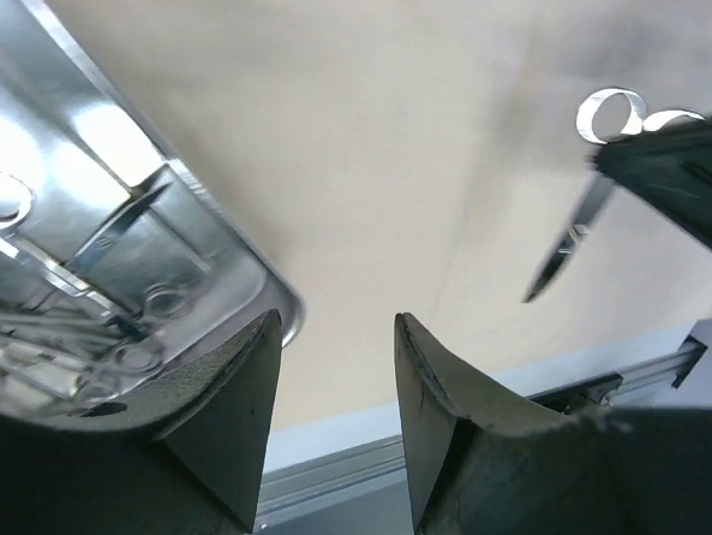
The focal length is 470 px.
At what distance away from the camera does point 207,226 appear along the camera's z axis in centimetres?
26.2

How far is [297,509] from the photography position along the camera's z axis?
1.546ft

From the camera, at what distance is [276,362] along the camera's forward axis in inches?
5.45

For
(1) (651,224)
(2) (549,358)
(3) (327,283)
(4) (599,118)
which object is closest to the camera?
(3) (327,283)

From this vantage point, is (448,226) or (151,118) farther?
(448,226)

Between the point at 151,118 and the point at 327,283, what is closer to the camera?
the point at 151,118

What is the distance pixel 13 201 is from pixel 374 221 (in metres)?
0.20

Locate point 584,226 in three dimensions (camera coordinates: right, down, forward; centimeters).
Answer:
(13.1, -2.3, 27.0)

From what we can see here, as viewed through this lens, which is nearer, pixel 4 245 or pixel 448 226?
pixel 4 245

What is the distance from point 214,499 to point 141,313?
0.710 feet

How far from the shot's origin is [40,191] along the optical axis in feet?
0.71

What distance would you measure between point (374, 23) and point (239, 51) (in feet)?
0.23

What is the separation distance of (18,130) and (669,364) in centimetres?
87.1

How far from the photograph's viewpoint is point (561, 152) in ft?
1.17

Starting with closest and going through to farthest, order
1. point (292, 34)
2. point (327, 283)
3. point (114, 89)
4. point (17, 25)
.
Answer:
point (17, 25) < point (114, 89) < point (292, 34) < point (327, 283)

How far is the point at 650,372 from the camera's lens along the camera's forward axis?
0.72 meters

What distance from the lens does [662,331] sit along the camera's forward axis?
646mm

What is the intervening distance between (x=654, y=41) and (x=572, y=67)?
80mm

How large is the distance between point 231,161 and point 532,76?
0.20 metres

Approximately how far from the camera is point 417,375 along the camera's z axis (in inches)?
3.75

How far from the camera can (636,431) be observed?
0.106ft

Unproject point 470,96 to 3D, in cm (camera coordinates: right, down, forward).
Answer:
(7.1, -10.6, 29.3)

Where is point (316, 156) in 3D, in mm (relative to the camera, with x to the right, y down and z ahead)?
(-23, -63, 269)
